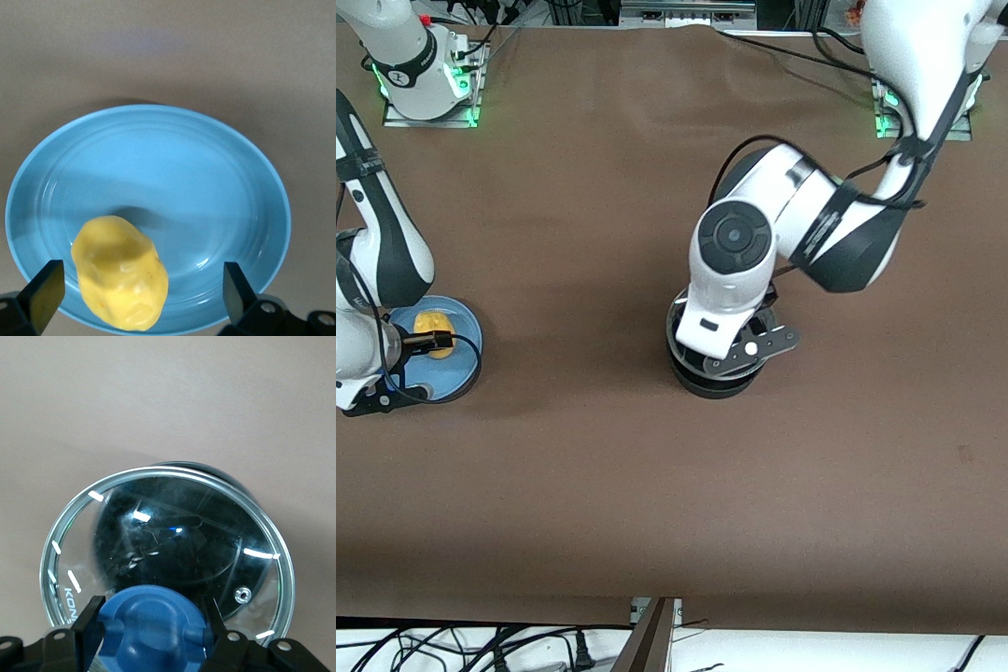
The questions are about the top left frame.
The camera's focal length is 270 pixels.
Between the potato at [122, 279] and the light-blue plate at [219, 183], which sits closer to the tool tip?

Go with the potato.

